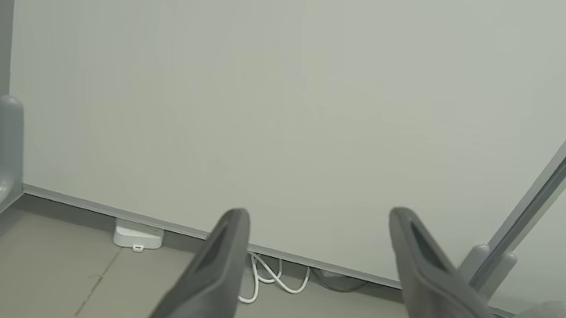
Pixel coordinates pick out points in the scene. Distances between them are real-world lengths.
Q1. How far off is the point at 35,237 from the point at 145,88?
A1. 356 mm

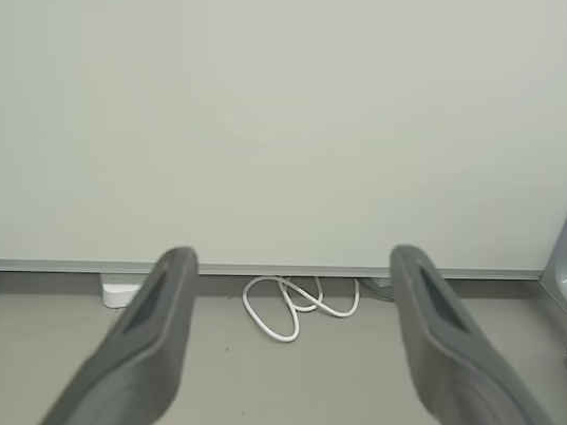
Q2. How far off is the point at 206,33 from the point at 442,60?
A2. 302 mm

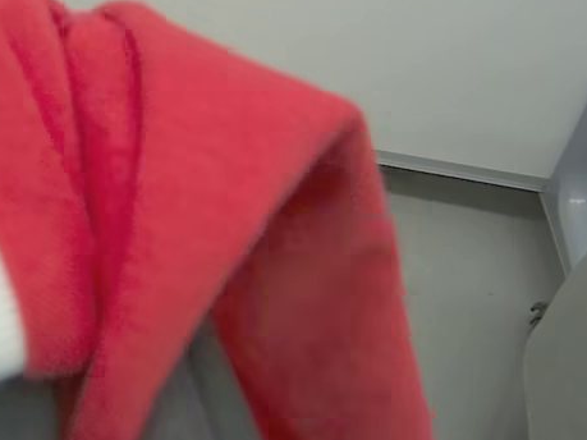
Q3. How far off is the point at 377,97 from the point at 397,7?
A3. 110 mm

